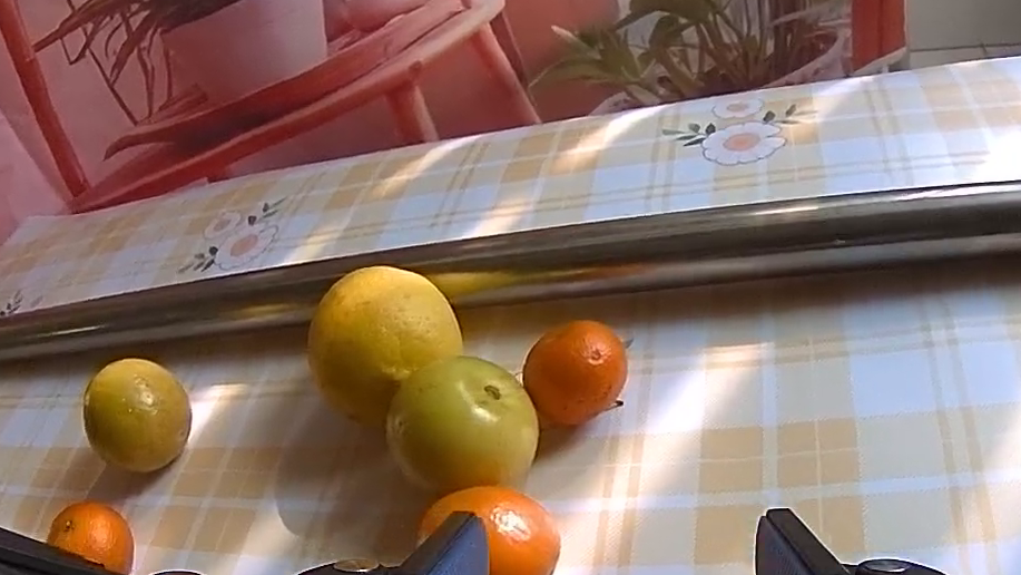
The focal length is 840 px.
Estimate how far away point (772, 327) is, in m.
0.29
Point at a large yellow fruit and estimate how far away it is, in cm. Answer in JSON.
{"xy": [382, 324], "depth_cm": 26.8}
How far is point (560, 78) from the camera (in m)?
0.79
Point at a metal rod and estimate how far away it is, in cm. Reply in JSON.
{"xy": [926, 224], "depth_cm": 27.6}
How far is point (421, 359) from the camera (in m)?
0.27
